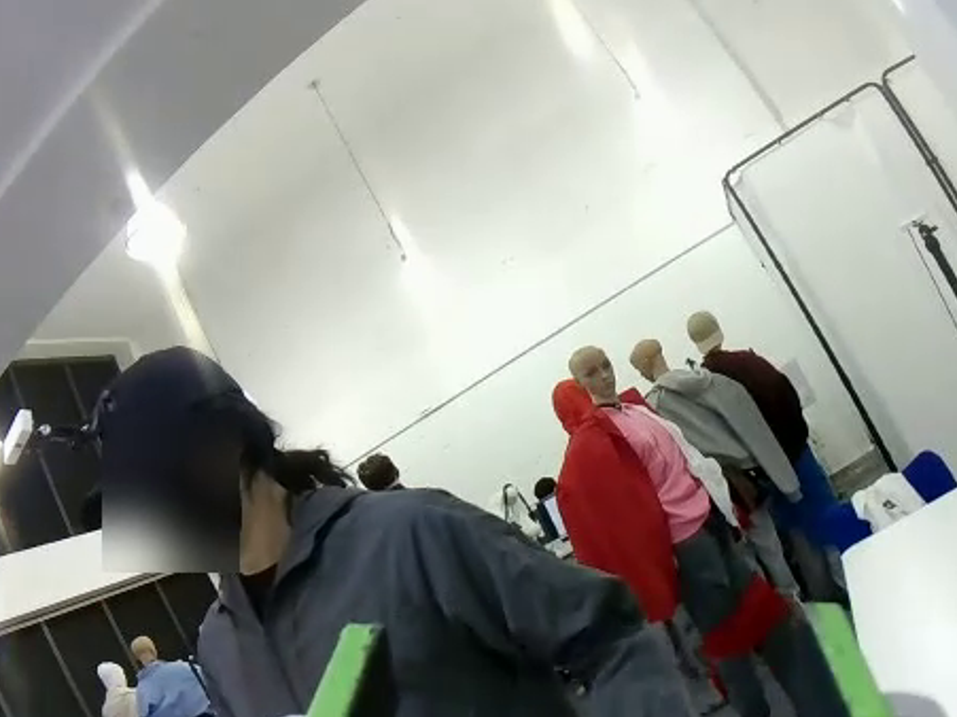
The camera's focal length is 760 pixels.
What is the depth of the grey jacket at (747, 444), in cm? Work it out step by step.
Actual span ≈ 80.9 cm
Endpoints: (670, 372), (799, 492)
Apparent span = √((799 - 670)² + (492 - 372)²) = 176 px
Distance from the camera = focal length × actual span / apparent span = 760 × 80.9 / 176 = 349.3 cm
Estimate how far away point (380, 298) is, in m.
6.736
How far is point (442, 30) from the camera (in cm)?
618.3
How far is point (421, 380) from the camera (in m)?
6.829
